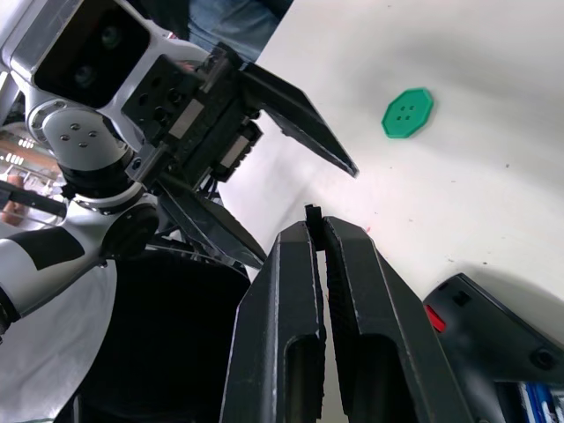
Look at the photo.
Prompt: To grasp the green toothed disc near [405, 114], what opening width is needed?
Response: The span of the green toothed disc near [405, 114] from edge to edge is 1.8 in.

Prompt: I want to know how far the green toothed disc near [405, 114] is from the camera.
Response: The green toothed disc near [405, 114] lies at roughly 11.3 in from the camera.

